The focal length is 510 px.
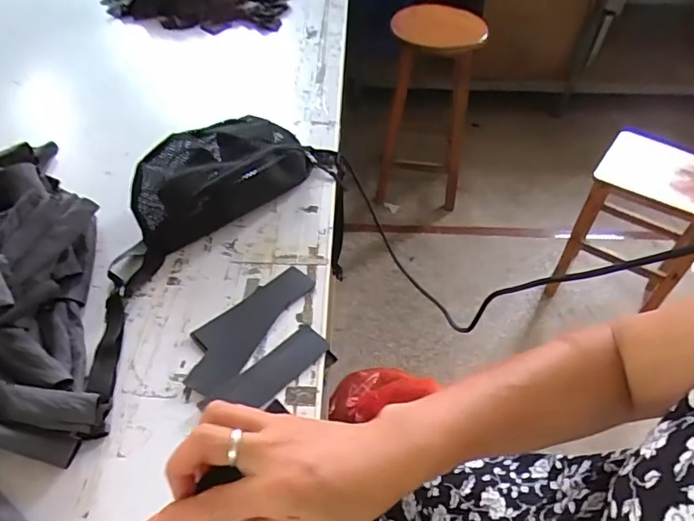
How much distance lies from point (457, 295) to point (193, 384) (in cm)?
127.8

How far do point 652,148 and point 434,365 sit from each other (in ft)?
2.670

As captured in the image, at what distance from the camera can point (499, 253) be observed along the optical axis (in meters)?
1.784

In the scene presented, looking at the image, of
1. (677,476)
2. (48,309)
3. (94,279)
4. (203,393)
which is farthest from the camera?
(94,279)

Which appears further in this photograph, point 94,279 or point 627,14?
point 627,14

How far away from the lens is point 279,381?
0.550m

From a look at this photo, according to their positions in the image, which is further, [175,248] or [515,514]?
[175,248]

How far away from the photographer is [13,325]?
53.4 cm

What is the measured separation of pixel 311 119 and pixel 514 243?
1.153m

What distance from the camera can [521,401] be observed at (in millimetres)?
364

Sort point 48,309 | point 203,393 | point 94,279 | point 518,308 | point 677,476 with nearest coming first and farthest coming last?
point 677,476 < point 203,393 < point 48,309 < point 94,279 < point 518,308

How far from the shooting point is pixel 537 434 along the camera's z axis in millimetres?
370

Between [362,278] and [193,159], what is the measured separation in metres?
0.993

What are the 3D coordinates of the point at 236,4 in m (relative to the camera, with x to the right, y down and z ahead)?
(-0.239, -0.550, 1.088)

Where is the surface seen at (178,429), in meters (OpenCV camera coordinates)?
(-0.167, 0.167, 0.501)

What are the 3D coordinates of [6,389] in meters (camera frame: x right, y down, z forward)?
(-0.320, 0.121, 0.477)

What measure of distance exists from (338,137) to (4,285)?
1.798 feet

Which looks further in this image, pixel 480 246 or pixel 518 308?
pixel 480 246

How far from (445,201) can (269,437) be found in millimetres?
1729

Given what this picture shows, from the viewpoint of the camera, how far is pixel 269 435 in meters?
0.306

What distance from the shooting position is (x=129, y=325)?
0.586 metres

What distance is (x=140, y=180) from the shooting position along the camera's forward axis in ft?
2.143

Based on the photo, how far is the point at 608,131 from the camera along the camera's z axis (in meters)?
2.261
